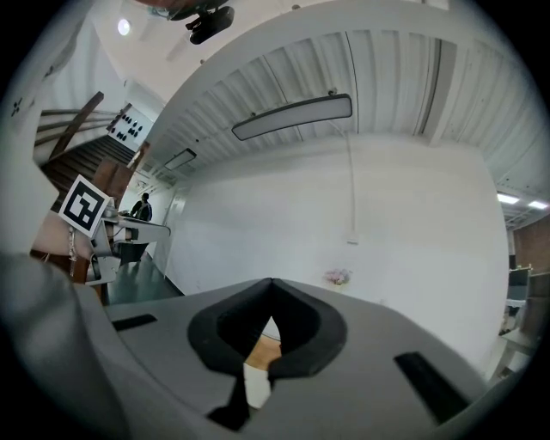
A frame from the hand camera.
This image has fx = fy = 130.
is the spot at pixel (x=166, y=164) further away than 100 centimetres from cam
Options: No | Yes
Yes

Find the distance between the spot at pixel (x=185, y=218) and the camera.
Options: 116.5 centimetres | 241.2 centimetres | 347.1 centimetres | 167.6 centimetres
241.2 centimetres

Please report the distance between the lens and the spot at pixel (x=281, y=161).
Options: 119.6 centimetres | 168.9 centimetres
168.9 centimetres

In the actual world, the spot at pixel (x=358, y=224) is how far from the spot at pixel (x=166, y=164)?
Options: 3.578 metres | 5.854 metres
3.578 metres

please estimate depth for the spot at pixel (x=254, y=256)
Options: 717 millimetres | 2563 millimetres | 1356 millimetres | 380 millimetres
1356 millimetres

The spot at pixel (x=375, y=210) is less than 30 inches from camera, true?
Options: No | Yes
No

